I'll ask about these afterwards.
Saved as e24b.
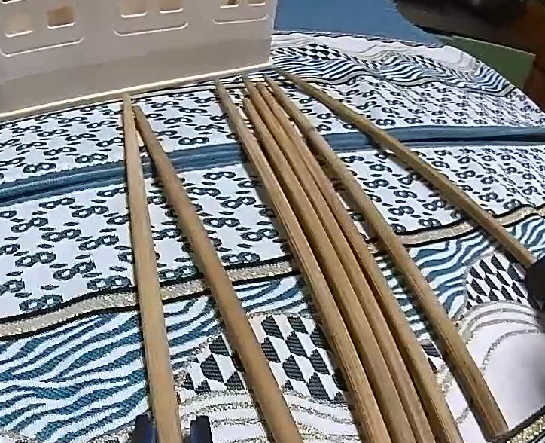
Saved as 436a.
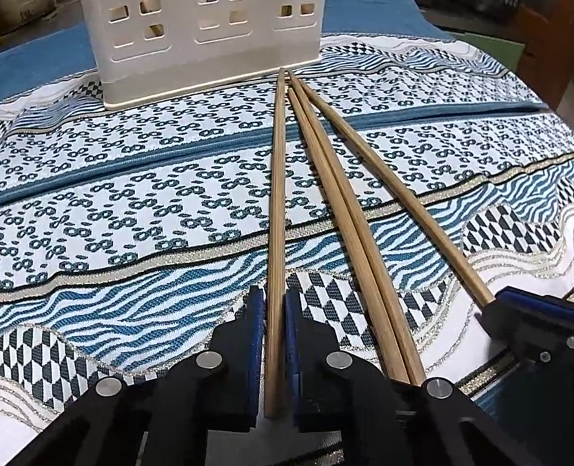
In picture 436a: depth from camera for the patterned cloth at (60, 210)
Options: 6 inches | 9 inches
6 inches
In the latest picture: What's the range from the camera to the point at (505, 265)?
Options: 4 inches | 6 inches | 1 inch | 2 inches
6 inches
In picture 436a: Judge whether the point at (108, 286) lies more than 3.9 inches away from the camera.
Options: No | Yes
Yes
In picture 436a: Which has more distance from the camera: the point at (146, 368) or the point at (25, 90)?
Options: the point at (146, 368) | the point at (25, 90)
the point at (25, 90)
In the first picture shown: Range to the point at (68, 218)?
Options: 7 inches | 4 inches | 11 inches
7 inches
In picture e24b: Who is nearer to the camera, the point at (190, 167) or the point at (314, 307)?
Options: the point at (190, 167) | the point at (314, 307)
the point at (314, 307)
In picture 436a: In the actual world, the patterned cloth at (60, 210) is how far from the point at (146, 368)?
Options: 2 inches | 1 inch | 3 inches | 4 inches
4 inches
